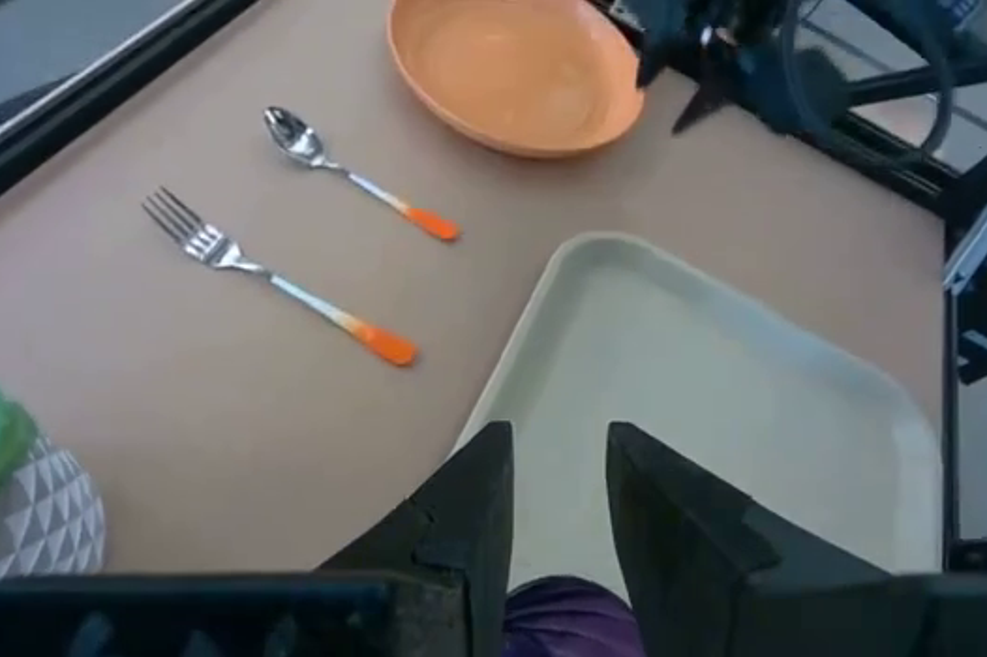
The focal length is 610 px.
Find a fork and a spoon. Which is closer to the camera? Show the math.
Fork: at (203, 241), depth ~ 44.0 cm
Spoon: at (295, 136), depth ~ 50.2 cm
Depths: 44.0 < 50.2
Closer to the camera: fork
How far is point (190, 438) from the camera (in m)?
0.375
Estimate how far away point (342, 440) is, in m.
0.402
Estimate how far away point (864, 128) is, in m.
0.707
